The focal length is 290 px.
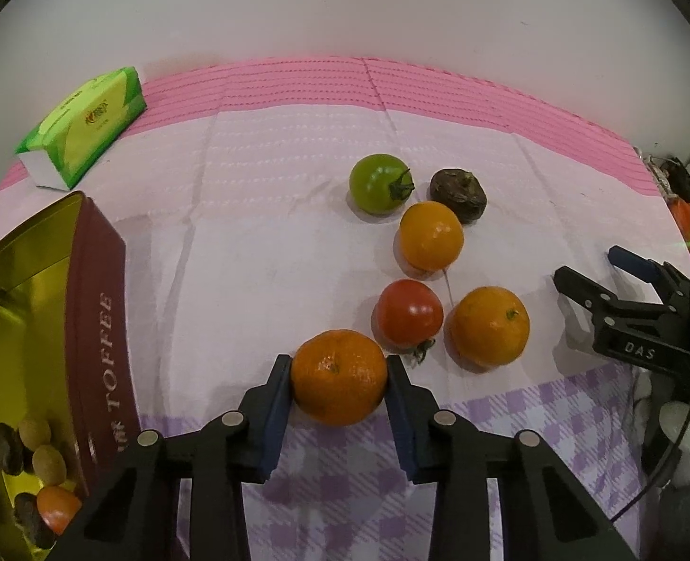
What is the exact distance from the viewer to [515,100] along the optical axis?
310 millimetres

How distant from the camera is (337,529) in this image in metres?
0.096

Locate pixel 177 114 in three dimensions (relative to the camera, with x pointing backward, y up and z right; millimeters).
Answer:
(-224, 169, -167)

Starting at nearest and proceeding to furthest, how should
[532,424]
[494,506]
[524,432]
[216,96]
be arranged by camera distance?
[524,432], [494,506], [532,424], [216,96]

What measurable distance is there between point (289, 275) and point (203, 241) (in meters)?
0.058

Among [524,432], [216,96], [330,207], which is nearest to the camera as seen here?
[524,432]

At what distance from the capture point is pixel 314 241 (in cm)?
16.3

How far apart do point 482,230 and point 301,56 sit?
1.038 ft

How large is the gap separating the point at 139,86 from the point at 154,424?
326 mm

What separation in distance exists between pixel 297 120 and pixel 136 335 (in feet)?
0.665

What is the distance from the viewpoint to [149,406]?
112mm

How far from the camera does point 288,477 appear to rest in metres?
0.106

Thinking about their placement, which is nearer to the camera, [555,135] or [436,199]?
[436,199]

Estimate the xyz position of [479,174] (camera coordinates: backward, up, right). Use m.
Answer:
(-0.212, 0.088, 0.111)

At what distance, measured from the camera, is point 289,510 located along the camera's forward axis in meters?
0.098

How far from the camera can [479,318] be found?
123mm

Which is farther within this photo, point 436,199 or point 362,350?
point 436,199

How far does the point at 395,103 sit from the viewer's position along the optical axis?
9.80 inches

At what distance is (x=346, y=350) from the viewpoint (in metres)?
0.104

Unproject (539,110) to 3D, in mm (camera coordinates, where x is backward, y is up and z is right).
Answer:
(-313, 258, 294)

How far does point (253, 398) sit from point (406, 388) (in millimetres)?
51

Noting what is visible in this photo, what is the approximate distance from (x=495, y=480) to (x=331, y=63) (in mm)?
417

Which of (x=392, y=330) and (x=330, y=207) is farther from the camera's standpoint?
(x=330, y=207)
